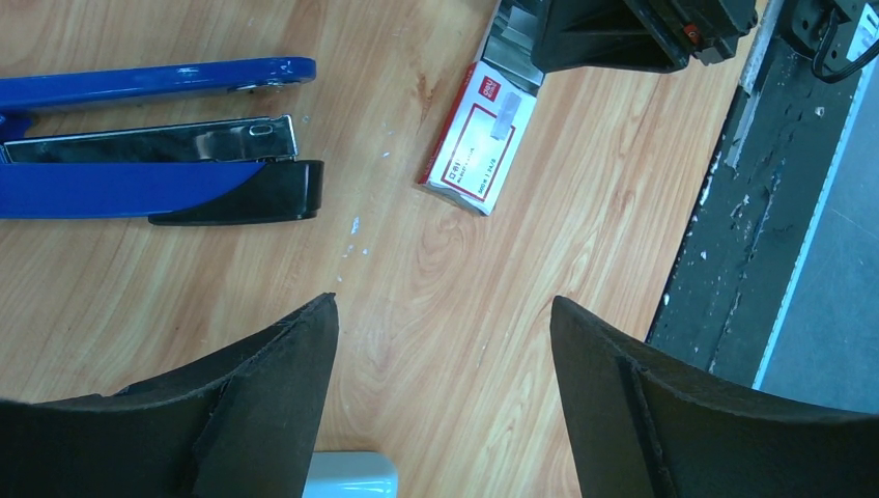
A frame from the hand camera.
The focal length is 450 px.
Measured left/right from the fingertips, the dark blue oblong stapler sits 9.1 cm to the left.
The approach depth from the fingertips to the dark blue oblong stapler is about 4.8 cm.
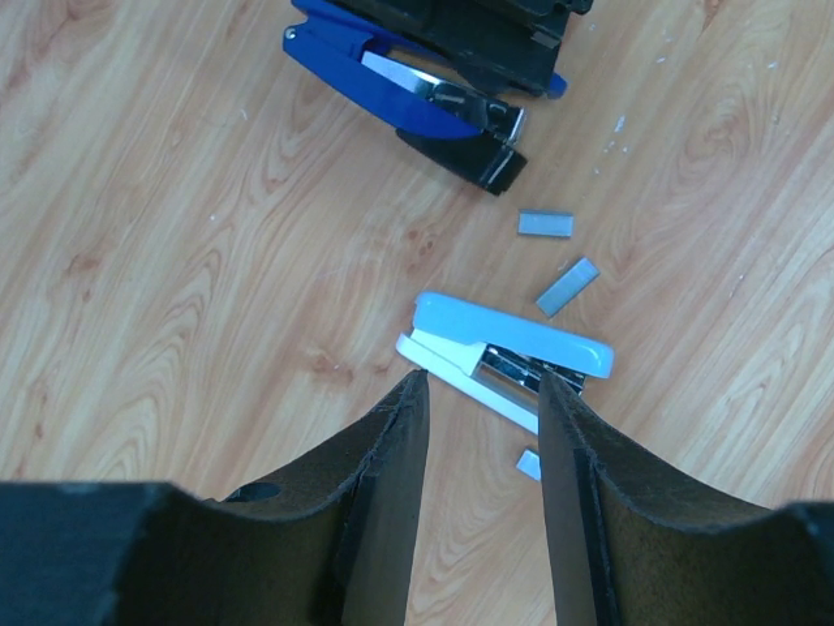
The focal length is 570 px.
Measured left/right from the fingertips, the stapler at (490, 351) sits 0.3 cm to the right.
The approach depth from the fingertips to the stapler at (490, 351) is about 8.5 cm.
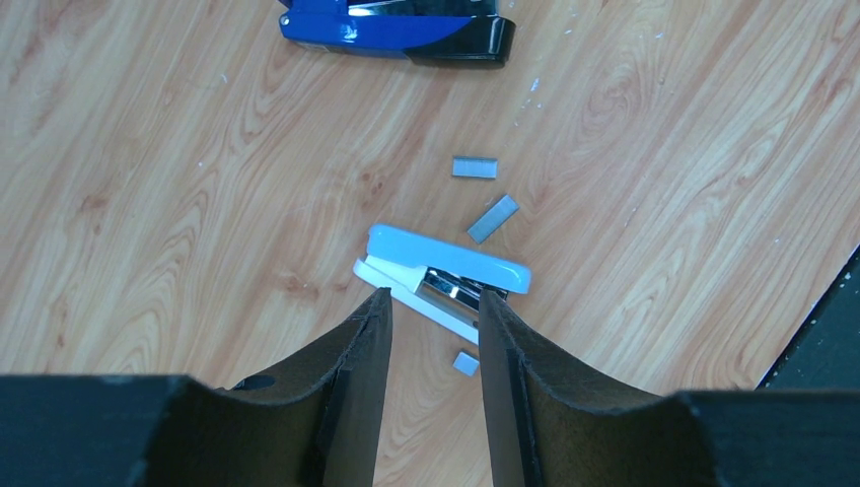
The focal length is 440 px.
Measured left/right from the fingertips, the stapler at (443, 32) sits 0.4 cm to the right.
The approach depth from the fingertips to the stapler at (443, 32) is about 18.3 cm.
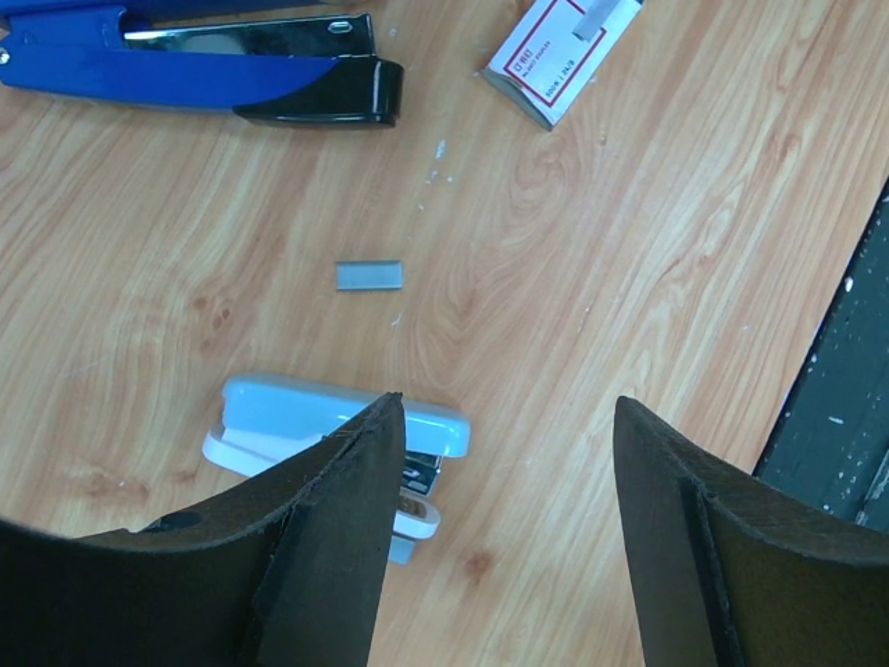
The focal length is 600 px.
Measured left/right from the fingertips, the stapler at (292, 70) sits 8.5 cm to the left.
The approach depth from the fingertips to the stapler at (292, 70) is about 14.7 cm.
